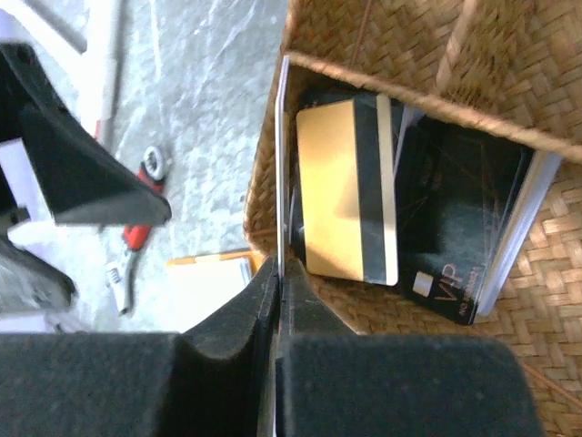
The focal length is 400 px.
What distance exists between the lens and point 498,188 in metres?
0.17

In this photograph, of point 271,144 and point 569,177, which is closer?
point 569,177

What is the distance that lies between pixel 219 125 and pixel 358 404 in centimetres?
31.4

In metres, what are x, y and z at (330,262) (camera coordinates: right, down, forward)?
(0.020, 0.023, 0.202)

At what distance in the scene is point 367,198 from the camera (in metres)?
0.18

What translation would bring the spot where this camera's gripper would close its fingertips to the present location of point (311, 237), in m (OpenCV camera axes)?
(0.014, -0.008, 0.060)

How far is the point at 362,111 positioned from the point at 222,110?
0.17 meters

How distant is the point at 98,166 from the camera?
20.9 centimetres

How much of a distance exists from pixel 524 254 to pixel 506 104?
0.223ft

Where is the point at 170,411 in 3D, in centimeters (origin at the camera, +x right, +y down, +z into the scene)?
(-1.0, 1.6, 3.3)

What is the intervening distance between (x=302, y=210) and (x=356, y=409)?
0.605ft

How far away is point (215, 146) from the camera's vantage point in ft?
1.09

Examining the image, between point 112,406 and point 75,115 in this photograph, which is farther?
point 75,115

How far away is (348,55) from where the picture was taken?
0.22m

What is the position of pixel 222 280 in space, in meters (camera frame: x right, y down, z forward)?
(-0.060, 0.055, 0.348)

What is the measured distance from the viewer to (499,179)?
0.543 ft

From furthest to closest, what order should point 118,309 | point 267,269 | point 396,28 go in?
point 118,309 > point 396,28 > point 267,269

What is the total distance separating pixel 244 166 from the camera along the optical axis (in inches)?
12.14

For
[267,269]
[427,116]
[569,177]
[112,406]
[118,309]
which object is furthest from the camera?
[118,309]

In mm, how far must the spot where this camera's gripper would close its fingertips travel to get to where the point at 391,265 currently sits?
57

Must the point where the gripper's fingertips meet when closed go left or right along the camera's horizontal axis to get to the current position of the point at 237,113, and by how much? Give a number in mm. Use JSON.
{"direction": "left", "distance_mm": 38}

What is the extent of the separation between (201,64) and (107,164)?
0.523ft

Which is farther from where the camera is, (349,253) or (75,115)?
(75,115)

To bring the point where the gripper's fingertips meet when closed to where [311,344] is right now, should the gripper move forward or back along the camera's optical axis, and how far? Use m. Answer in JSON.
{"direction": "back", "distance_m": 0.116}

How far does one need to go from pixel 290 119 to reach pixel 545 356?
6.48 inches

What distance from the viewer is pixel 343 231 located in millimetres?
194

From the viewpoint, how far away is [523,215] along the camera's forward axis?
16.8 cm
